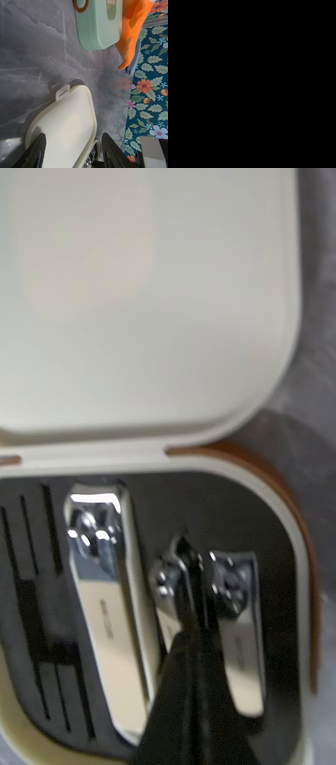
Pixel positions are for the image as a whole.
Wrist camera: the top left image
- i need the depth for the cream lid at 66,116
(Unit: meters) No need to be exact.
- about 0.12 meters
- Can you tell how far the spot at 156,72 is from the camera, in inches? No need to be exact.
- about 25 inches
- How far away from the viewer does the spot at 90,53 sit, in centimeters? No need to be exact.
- about 16 centimeters
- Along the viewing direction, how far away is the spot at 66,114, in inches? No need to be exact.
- about 5 inches
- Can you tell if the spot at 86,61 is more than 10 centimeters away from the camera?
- yes
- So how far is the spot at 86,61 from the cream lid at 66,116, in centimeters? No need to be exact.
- about 8 centimeters
